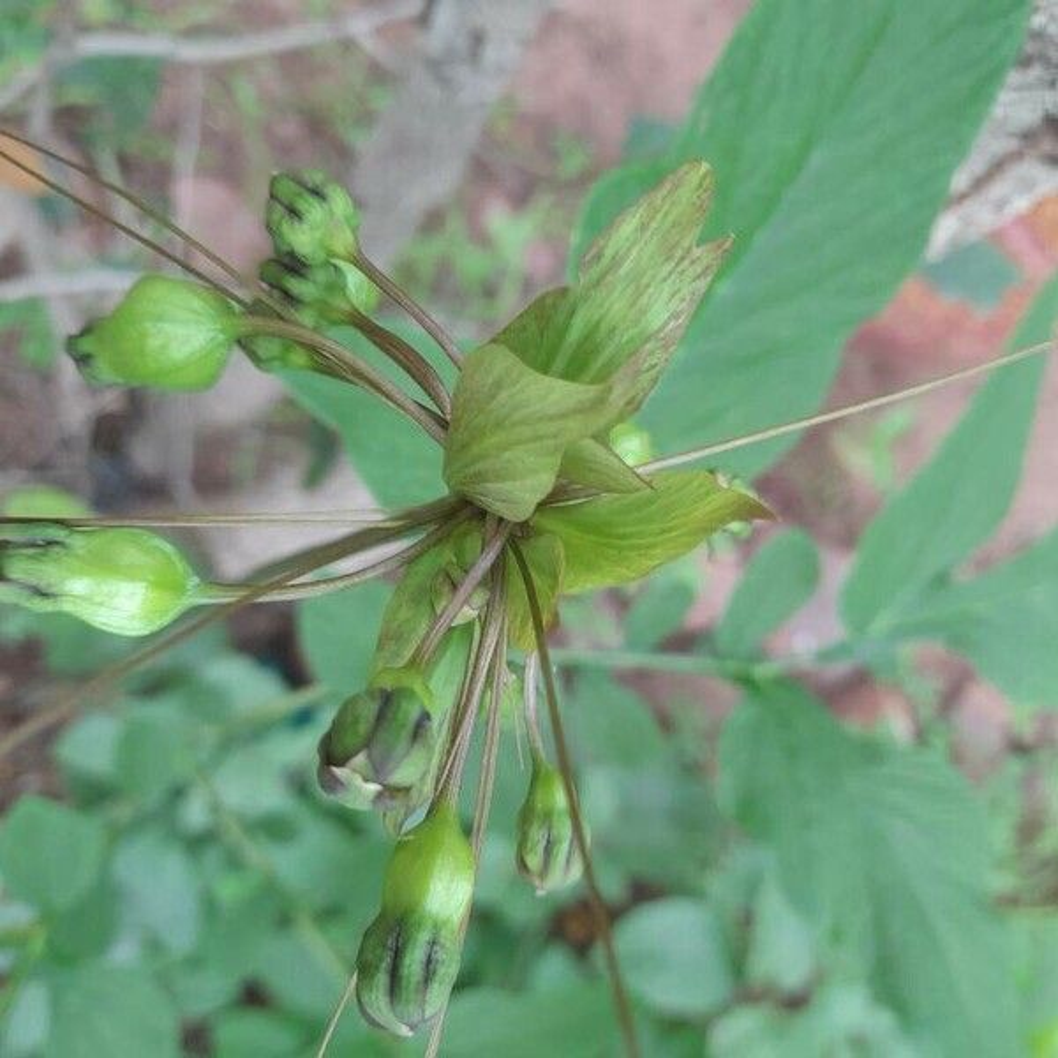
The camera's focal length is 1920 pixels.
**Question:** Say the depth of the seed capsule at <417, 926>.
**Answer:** Around 20.2 cm.

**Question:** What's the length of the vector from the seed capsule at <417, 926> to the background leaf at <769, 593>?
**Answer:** About 16.3 cm.

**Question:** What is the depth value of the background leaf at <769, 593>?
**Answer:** Roughly 35.2 cm.

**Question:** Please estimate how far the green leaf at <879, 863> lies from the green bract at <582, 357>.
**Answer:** Best guess: 16.3 cm.

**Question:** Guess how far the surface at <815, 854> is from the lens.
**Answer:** Depth: 32.5 cm.

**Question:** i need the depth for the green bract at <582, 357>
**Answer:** That's 20.1 cm.

